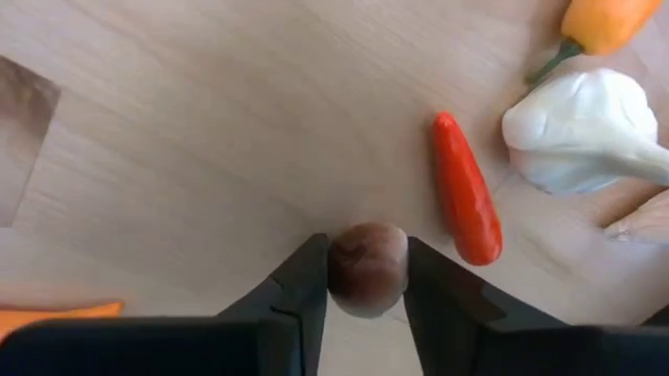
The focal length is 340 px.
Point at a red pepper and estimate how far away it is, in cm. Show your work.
Location: (467, 207)
Endpoints: (440, 196), (484, 181)
Size in the image = √((484 − 440)² + (196 − 181)²) = 46 px
True size ≈ 1.4 cm
Distance = focal length × true size / size in the image = 340 × 1.4 / 46 = 10.3 cm
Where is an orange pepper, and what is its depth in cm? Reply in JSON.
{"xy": [602, 22], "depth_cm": 8.1}
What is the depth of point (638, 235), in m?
0.123
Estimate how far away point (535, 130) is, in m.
0.091
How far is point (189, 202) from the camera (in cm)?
9.9
